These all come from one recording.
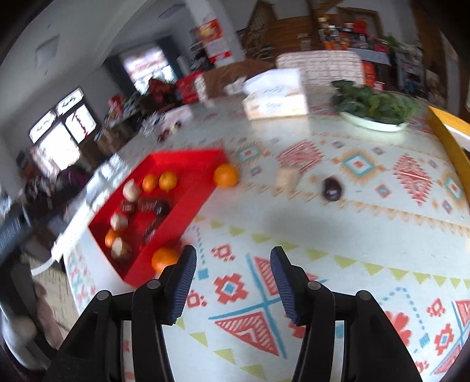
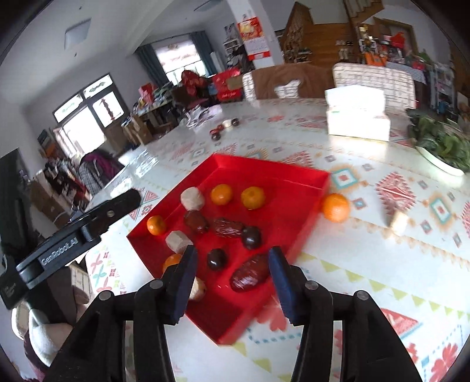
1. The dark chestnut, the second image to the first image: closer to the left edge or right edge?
right edge
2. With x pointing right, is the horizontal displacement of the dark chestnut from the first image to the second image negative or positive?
negative
